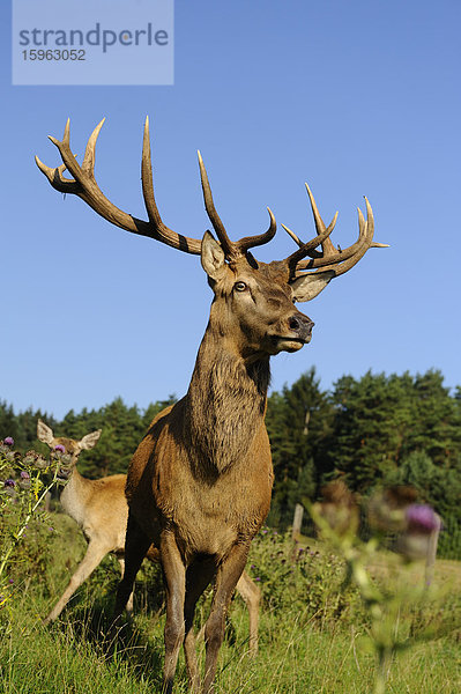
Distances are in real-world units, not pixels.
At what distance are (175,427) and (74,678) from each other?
4.55 ft

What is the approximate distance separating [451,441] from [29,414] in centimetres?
3913

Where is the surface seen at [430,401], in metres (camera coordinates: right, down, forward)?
(15.18, 4.17, 54.78)

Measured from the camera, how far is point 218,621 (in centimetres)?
377

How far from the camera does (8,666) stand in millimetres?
3270

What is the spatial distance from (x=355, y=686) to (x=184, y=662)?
1056 mm

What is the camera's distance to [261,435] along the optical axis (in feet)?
14.0

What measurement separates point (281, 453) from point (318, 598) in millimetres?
38395

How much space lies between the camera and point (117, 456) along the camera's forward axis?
44625 millimetres

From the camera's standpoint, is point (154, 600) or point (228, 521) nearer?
point (228, 521)

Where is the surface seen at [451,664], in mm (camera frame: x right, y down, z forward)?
(1824, 2622, 5961)

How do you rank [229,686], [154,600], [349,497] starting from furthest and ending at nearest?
[154,600] > [229,686] > [349,497]

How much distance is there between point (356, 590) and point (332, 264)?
3835 mm

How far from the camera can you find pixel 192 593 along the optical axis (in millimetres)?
4301

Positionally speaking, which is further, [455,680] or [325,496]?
[455,680]

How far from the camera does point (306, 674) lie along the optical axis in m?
4.48

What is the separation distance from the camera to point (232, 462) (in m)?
3.75

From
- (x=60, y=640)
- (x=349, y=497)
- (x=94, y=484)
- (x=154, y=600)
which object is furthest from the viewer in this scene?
(x=94, y=484)

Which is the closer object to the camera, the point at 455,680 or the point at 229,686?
the point at 229,686

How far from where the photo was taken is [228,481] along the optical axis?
3779mm

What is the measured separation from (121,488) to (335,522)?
7376mm

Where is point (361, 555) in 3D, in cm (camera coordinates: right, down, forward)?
(20, 32, 111)

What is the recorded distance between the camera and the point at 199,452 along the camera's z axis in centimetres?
379
